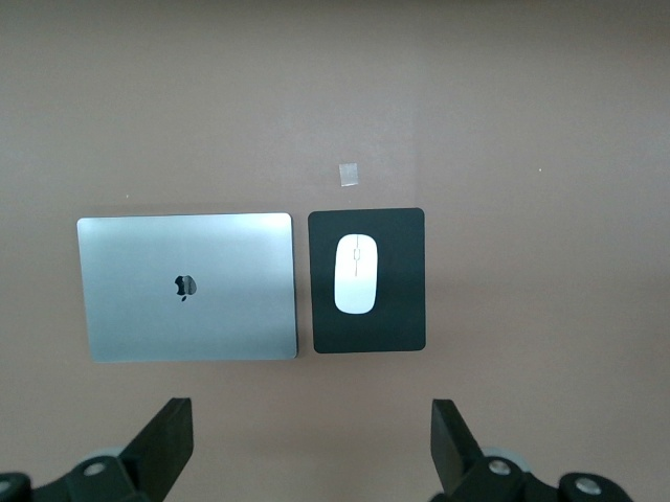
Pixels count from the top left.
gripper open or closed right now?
The gripper is open, with its fingers wide apart.

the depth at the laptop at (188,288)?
0.576 m

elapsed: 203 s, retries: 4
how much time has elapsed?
203 s

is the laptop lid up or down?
down, laptop is shut

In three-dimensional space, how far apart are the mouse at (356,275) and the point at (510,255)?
0.220 m

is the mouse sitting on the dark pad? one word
Yes

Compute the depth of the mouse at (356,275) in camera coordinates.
0.580 m

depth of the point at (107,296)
0.581 m

